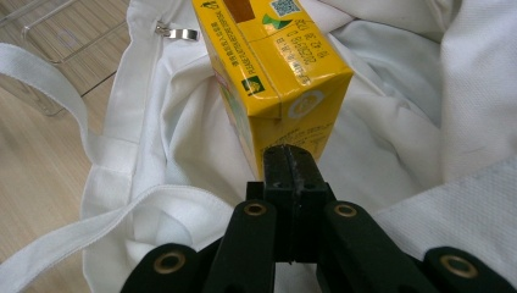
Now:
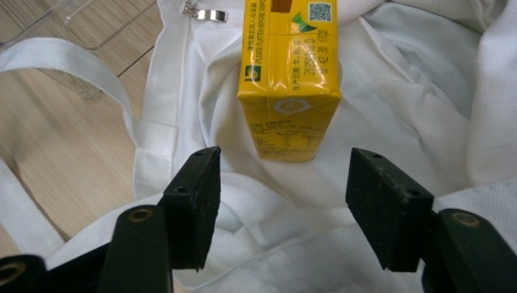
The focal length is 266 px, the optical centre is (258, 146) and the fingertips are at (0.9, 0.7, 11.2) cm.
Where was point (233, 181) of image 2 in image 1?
[187, 194]
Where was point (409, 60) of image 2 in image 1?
[382, 77]
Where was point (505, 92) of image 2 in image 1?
[472, 91]
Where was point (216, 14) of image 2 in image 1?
[188, 33]
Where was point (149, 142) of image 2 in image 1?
[107, 158]
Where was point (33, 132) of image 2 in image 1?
out of view
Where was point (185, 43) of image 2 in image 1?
[156, 60]
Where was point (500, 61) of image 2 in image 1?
[463, 61]
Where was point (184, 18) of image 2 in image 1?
[156, 37]
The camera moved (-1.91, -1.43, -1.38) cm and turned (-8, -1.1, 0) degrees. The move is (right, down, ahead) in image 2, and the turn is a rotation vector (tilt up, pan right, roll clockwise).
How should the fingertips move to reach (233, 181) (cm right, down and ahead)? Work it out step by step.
Match in image 1: (187, 194)
Lens distortion: small
Corrected for the turn = (187, 194) rotated by (8, 1.1, 0) degrees = (193, 156)
Shift in x = 193 − 233 = -40 px
Pixels from centre = 193 − 258 = -65 px
Depth = (focal length × move right − pixels from centre × move ahead) / shift = (266 × (-1.91) − (-65) × (-1.38)) / (-40) = (-508.06 − 89.7) / (-40) = -597.76 / (-40) = 14.9 cm
Right of the camera = (x − centre x) × depth / focal length = (233 − 258) × 14.9 / 266 = -1.4 cm
Down from the camera = (y − centre y) × depth / focal length = (181 − 146) × 14.9 / 266 = 2.0 cm
Offset = (right, down, depth) − fingertips = (-1.4, 2.0, 14.9) − (0.9, 0.7, 11.2) = (-2.3, 1.3, 3.7) cm
Between the fingers? no
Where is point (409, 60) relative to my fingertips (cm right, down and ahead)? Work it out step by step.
Match in image 1: (382, 77)
Lens distortion: small
Corrected for the turn = (382, 77) rotated by (8, 1.1, 0) degrees = (394, 35)
Shift in y = 35 − 60 = -25 px
Pixels from centre = 35 − 146 = -111 px
Depth = (focal length × move down − pixels from centre × move ahead) / shift = (266 × (-1.43) − (-111) × (-1.38)) / (-25) = (-380.38 − 153.18) / (-25) = -533.56 / (-25) = 21.3 cm
Right of the camera = (x − centre x) × depth / focal length = (409 − 258) × 21.3 / 266 = 12.1 cm
Down from the camera = (y − centre y) × depth / focal length = (60 − 146) × 21.3 / 266 = -6.9 cm
Offset = (right, down, depth) − fingertips = (12.1, -6.9, 21.3) − (0.9, 0.7, 11.2) = (11.2, -7.6, 10.1) cm
Between the fingers? no
